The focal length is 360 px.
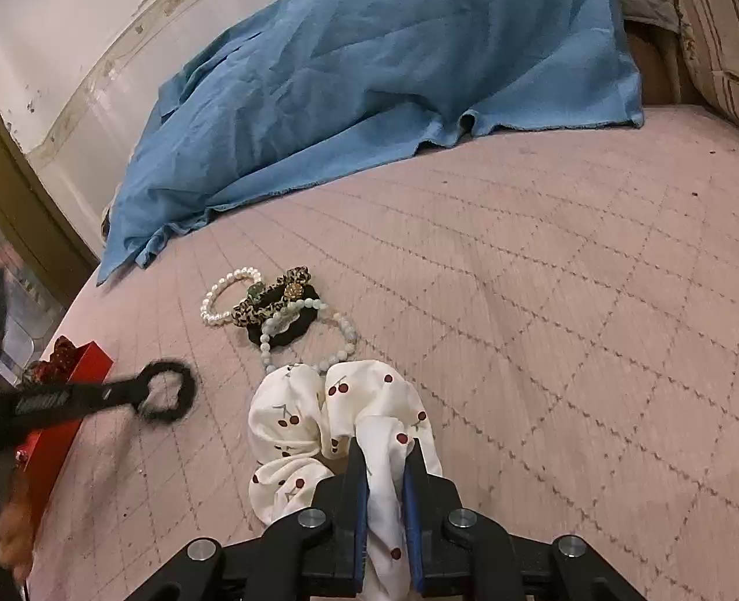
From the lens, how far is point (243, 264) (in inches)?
13.49

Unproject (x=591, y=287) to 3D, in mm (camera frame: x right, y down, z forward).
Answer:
(111, -10, 156)

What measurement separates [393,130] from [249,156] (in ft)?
0.725

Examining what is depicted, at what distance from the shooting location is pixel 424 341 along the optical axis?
175mm

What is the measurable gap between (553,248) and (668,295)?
0.074m

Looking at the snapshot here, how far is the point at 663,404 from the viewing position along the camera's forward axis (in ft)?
0.323

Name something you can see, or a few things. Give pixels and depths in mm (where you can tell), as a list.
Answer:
- white cherry-print scrunchie (328,413): 123 mm
- pale bead bracelet (322,331)

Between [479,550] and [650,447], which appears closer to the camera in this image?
[479,550]

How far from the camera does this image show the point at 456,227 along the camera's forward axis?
24.2 centimetres

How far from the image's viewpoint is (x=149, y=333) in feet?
1.076

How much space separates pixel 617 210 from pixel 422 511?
0.732 feet

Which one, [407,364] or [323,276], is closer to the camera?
[407,364]

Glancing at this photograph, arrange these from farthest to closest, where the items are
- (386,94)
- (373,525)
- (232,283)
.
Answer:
(386,94)
(232,283)
(373,525)

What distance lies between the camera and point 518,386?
0.442 feet

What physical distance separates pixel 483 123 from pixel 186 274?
0.399m

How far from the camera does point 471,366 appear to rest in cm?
15.3

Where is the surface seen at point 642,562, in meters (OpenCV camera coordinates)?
(0.086, 0.077, 0.063)

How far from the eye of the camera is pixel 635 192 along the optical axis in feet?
0.649
